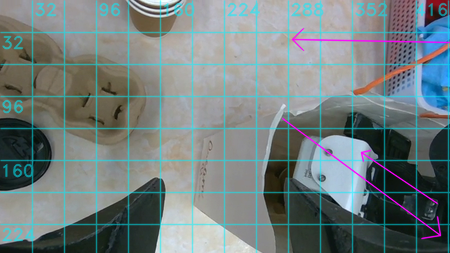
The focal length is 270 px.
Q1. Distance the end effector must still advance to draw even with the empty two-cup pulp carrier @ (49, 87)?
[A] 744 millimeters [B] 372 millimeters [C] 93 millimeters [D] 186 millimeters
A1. D

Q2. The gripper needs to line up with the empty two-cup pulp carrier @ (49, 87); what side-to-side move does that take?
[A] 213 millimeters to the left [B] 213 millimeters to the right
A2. A

